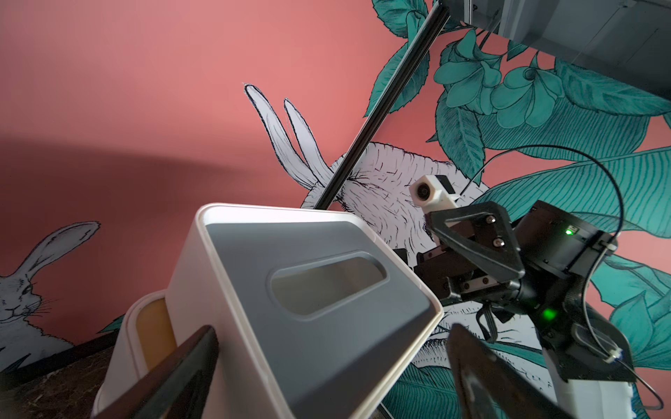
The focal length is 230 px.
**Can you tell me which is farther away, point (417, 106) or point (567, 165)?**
point (417, 106)

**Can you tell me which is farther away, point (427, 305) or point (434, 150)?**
point (434, 150)

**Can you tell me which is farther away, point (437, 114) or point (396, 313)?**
point (437, 114)

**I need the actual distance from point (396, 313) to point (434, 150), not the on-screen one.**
589mm

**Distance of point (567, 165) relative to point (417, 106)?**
362mm

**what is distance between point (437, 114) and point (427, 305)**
591mm

